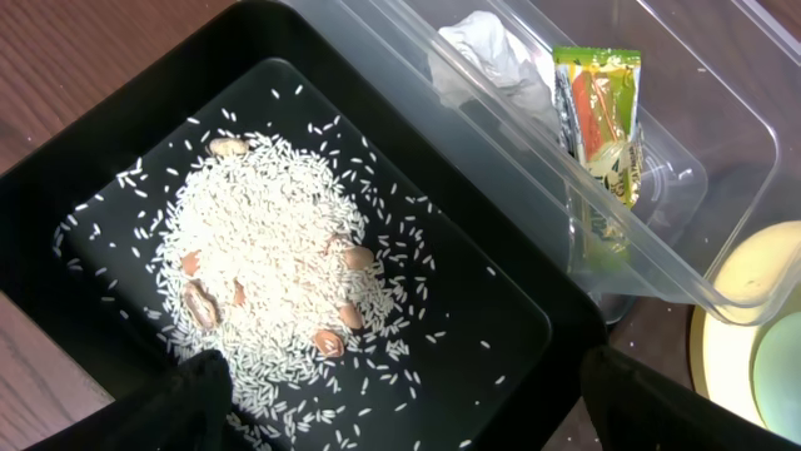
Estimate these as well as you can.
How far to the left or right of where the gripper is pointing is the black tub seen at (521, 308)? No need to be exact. 72 mm right.
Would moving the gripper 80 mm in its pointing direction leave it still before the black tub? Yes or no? Yes.
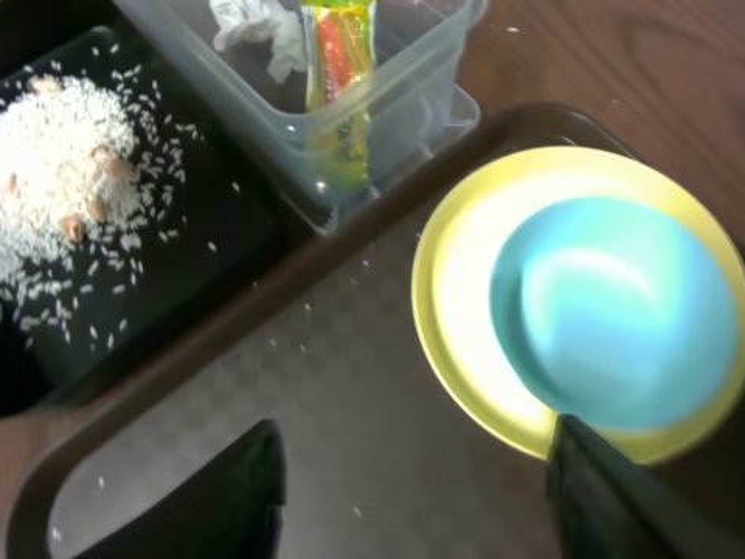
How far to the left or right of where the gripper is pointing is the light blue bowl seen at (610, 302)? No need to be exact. 115 mm right.
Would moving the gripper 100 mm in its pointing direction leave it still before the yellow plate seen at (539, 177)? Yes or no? Yes.
